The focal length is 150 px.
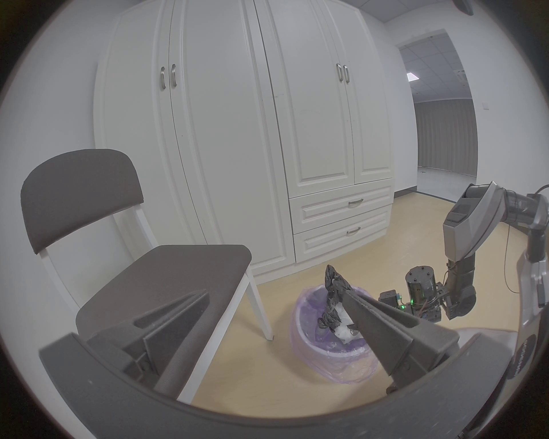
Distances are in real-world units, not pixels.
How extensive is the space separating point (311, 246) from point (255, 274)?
336 mm

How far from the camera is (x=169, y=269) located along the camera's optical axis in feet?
0.95

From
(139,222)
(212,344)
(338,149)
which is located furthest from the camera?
(338,149)

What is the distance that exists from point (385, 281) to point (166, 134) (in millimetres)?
1189

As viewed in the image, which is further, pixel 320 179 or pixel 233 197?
pixel 320 179

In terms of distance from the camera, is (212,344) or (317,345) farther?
(317,345)

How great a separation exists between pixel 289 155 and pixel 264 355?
796 millimetres

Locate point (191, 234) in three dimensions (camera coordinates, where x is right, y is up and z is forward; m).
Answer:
(-0.353, -0.061, 0.587)

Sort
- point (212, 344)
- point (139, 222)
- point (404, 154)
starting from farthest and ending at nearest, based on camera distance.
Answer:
point (404, 154)
point (139, 222)
point (212, 344)

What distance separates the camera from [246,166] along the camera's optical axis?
1.845 ft

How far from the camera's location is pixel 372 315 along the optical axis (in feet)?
0.20

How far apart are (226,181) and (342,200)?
0.58 meters

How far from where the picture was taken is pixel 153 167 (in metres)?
0.46

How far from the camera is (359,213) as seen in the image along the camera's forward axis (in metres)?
0.81

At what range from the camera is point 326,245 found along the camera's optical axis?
2.683 feet

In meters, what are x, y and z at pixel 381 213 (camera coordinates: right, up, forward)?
(0.745, 0.049, 0.882)

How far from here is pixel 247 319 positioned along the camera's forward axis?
58.5 cm

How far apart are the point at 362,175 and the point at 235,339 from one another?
1.02 m

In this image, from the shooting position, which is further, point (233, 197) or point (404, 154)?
point (404, 154)

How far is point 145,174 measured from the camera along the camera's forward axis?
1.488 feet

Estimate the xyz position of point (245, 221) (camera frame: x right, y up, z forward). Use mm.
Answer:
(-122, -4, 638)

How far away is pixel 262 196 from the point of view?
2.041 feet

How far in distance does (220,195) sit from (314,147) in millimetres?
454
